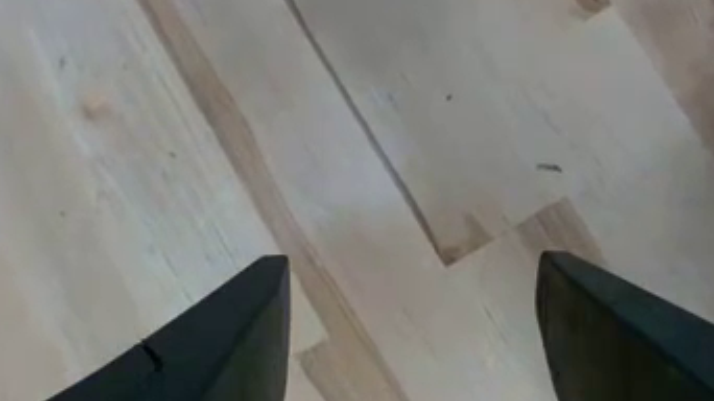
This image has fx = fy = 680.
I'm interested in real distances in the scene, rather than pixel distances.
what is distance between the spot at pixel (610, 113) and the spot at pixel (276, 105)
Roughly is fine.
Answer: Around 107 mm.
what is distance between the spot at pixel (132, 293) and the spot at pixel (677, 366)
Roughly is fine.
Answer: Around 197 mm.
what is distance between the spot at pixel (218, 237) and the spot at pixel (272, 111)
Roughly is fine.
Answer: Around 46 mm.
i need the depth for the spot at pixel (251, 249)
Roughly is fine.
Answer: It's about 227 mm away.
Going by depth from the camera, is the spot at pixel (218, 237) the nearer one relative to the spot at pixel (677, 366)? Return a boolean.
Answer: False
